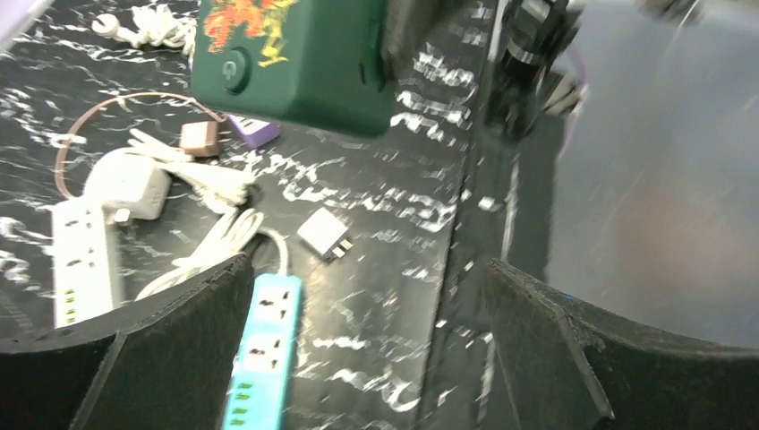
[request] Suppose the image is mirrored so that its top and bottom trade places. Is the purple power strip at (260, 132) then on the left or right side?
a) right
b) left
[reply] b
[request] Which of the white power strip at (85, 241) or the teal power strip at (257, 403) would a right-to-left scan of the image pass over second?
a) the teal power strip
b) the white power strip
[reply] b
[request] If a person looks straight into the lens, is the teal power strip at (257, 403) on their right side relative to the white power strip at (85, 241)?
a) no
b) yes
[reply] a
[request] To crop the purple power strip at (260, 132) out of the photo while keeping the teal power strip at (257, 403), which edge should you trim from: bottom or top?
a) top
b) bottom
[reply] a
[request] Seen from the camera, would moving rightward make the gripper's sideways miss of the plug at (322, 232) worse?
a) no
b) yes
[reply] b
